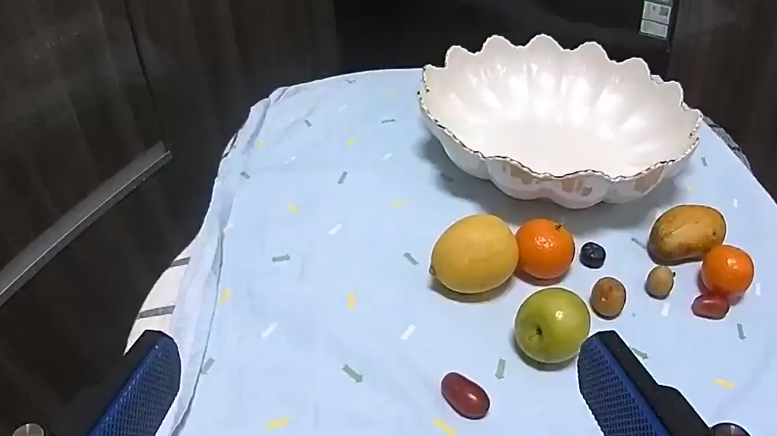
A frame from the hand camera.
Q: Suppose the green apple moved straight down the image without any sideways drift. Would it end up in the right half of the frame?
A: yes
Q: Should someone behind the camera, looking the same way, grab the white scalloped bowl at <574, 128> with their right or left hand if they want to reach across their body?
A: left
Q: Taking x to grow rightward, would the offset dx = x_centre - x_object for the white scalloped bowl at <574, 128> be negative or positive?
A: negative
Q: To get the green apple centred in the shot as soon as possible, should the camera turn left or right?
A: right
